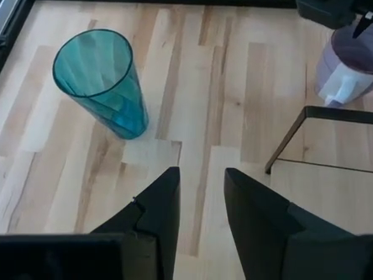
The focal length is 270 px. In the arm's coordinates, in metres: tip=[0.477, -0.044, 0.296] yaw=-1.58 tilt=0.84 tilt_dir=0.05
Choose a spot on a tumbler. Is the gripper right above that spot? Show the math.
Tumbler: pixel (100, 77)
Going straight down, the gripper lands at: (201, 247)
Offset right in the image ≈ -0.131 m
Offset up in the image ≈ 0.210 m
Image right, in the arm's axes = (cos(yaw), sin(yaw)) = (cos(-1.58), sin(-1.58)) = (-0.009, -1.000)
Image up, in the arm's axes = (-sin(yaw), cos(yaw)) = (1.000, -0.009)
Move = offset right × image right + offset up × image up = -0.131 × (-0.009, -1.000) + 0.210 × (1.000, -0.009) = (0.211, 0.129) m
Goal = tip + move = (0.477, -0.044) + (0.211, 0.129) = (0.688, 0.085) m
Length of the move = √(0.211² + 0.129²) = 0.247 m
Lined up (within 0.02 m)? 0.247 ≥ 0.02, so no
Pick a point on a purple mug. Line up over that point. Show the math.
Purple mug: pixel (361, 57)
Going straight down, the gripper lands at: (201, 247)
Offset right in the image ≈ 0.239 m
Offset up in the image ≈ 0.239 m
Image right, in the arm's axes = (cos(yaw), sin(yaw)) = (cos(-1.58), sin(-1.58)) = (-0.009, -1.000)
Image up, in the arm's axes = (-sin(yaw), cos(yaw)) = (1.000, -0.009)
Move = offset right × image right + offset up × image up = 0.239 × (-0.009, -1.000) + 0.239 × (1.000, -0.009) = (0.237, -0.241) m
Goal = tip + move = (0.477, -0.044) + (0.237, -0.241) = (0.714, -0.285) m
Length of the move = √(0.237² + (-0.241)²) = 0.338 m
Lined up before moving (within 0.02 m)? 0.338 ≥ 0.02, so no
